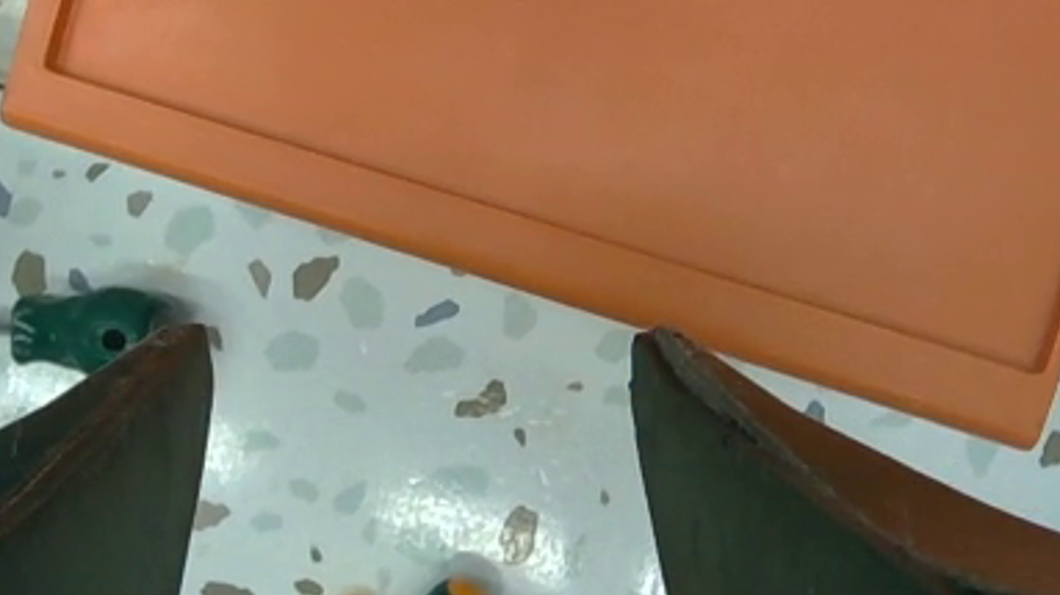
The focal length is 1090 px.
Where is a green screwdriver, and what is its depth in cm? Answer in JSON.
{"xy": [81, 333], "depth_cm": 37.2}
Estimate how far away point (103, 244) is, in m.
0.403
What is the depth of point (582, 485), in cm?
36.9
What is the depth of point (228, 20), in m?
0.241
